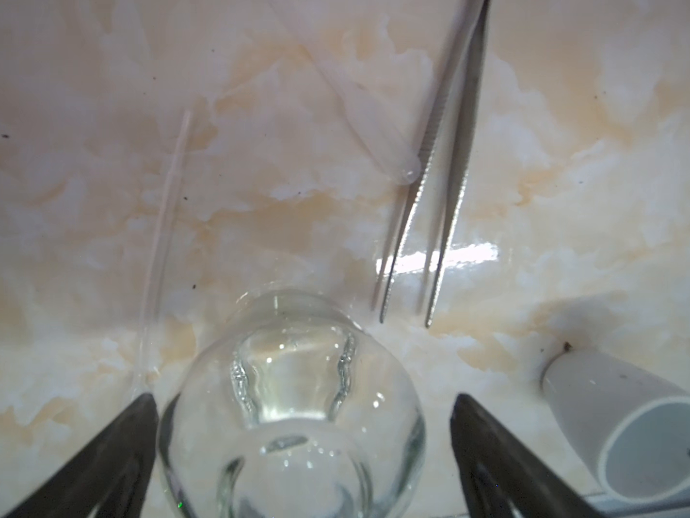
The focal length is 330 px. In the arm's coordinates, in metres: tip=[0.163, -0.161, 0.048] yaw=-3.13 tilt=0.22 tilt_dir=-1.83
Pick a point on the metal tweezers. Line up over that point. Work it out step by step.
Metal tweezers: at (467, 49)
Spot straight below the gripper: (292, 331)
Offset right in the image ≈ 0.061 m
Offset up in the image ≈ 0.100 m
Image right, in the arm's axes = (cos(yaw), sin(yaw)) = (cos(-3.13), sin(-3.13)) = (-1.000, -0.012)
Image up, in the arm's axes = (-sin(yaw), cos(yaw)) = (0.012, -1.000)
Move = offset right × image right + offset up × image up = 0.061 × (-1.000, -0.012) + 0.100 × (0.012, -1.000) = (-0.060, -0.101) m
New position = tip + move = (0.163, -0.161) + (-0.060, -0.101) = (0.103, -0.262) m
Length of the move = √((-0.060)² + (-0.101)²) = 0.117 m
Already lined up (within 0.02 m)? 0.117 ≥ 0.02, so no
